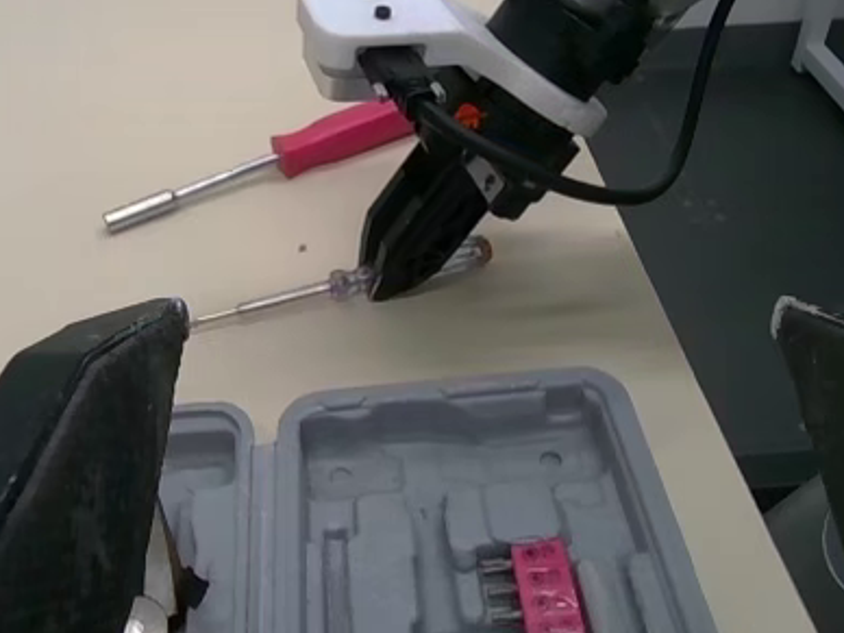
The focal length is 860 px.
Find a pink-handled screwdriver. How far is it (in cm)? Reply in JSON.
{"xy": [360, 127], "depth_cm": 42.2}
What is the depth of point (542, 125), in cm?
30.4
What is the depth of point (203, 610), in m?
0.243
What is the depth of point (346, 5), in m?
0.277
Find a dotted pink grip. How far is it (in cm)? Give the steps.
Pixel: (553, 621)
Edges: (525, 626), (581, 615)
Apparent size = √((581 − 525)² + (626 − 615)²) = 57 px
Physical size ≈ 1.6 cm
Distance from the camera = focal length × physical size ÷ apparent size = 860 × 1.6 ÷ 57 = 24.1 cm
